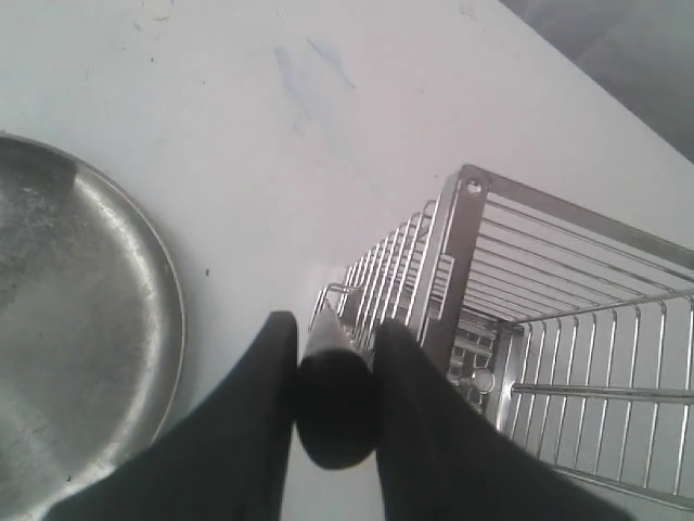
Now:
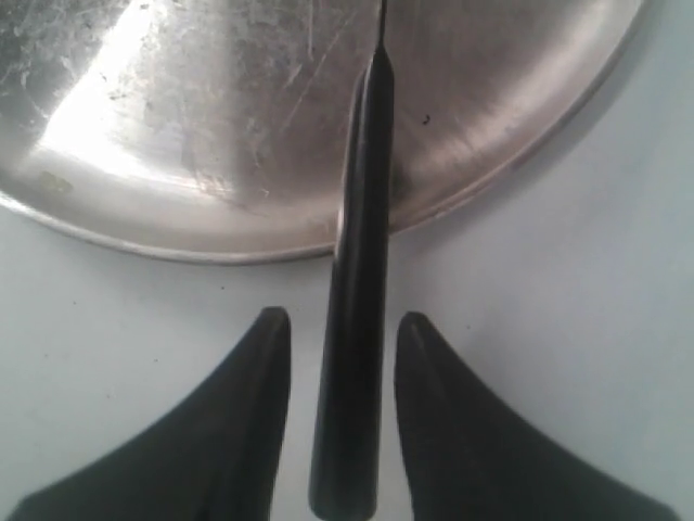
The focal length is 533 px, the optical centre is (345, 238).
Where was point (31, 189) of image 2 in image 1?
out of view
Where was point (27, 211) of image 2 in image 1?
out of view
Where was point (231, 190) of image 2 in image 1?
out of view
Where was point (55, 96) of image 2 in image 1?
out of view
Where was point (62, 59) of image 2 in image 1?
out of view
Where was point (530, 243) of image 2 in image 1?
out of view
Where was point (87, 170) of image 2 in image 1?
out of view
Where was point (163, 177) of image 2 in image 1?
out of view
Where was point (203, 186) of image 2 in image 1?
out of view
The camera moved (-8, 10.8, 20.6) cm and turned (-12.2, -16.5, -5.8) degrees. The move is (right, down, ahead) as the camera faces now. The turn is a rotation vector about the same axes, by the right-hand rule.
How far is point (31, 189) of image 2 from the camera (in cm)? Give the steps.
Match in image 1: out of view, so can't triangulate
Estimated depth ~ 16.9 cm
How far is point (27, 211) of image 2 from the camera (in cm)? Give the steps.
Match in image 1: out of view, so can't triangulate
Estimated depth ~ 16.7 cm
